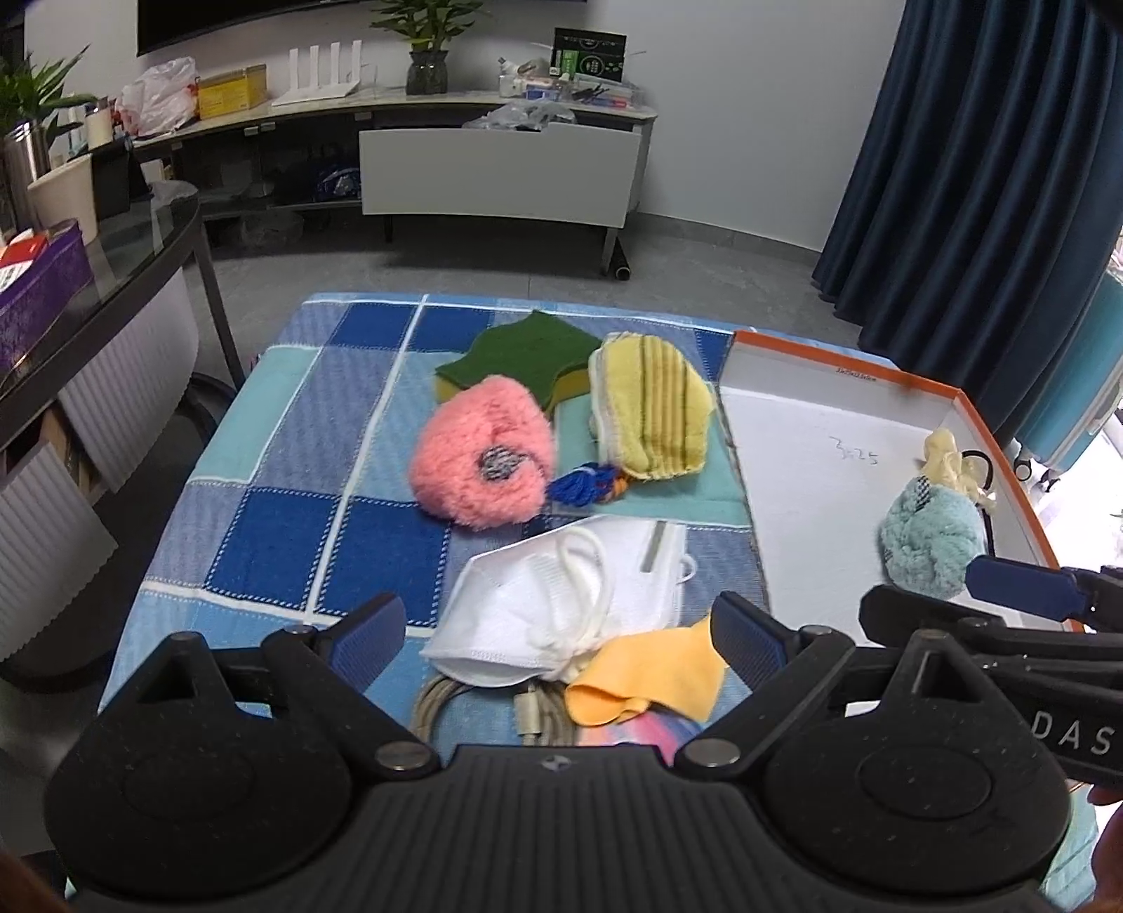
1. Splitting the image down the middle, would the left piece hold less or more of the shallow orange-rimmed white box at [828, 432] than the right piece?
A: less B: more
A
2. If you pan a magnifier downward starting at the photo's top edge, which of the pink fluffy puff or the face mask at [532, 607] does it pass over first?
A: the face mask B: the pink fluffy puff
B
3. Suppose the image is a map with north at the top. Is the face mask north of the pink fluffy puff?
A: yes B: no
B
